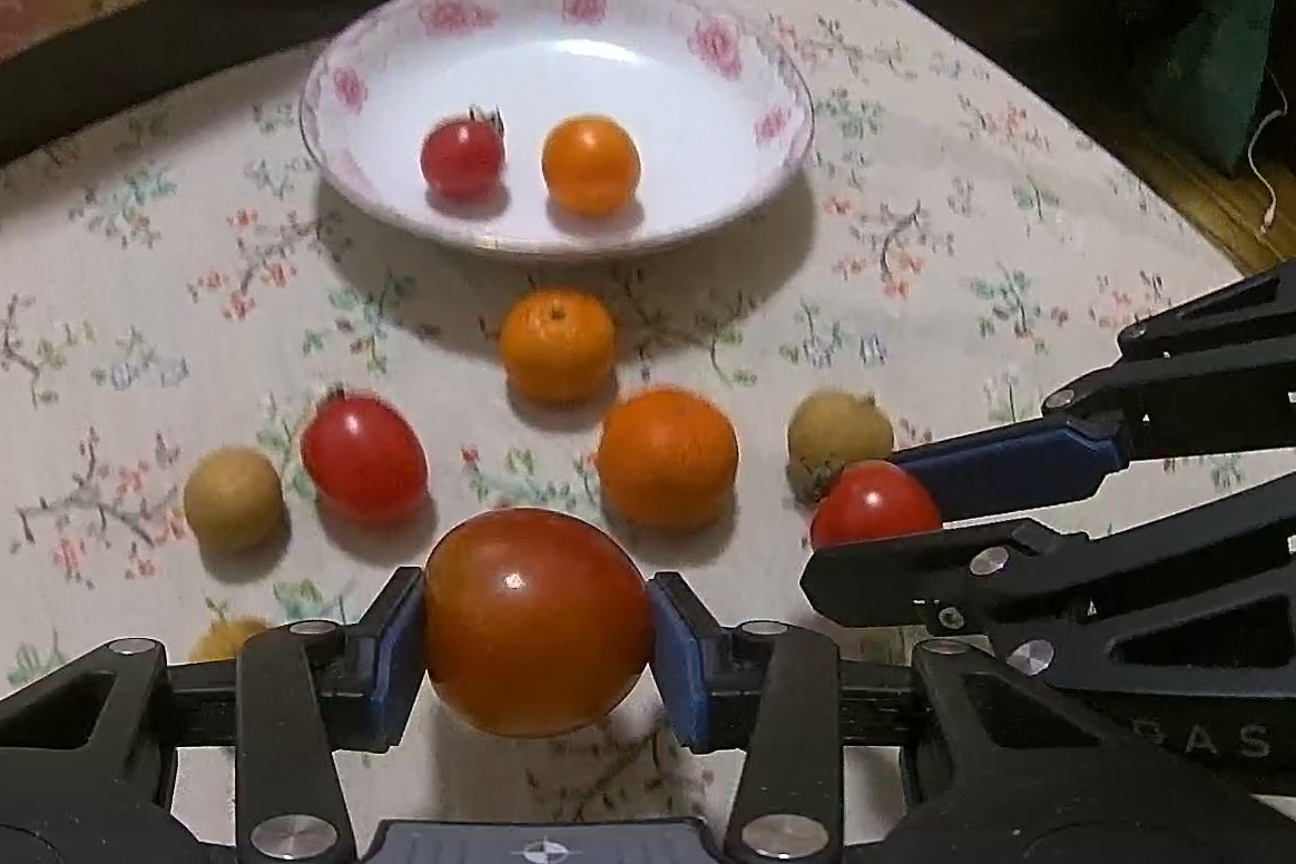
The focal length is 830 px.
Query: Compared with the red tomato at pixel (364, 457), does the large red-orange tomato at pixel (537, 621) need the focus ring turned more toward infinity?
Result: No
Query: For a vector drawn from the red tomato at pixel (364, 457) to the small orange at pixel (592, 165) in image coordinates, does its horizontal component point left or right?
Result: Right
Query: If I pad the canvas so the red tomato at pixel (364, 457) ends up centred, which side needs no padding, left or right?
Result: Right
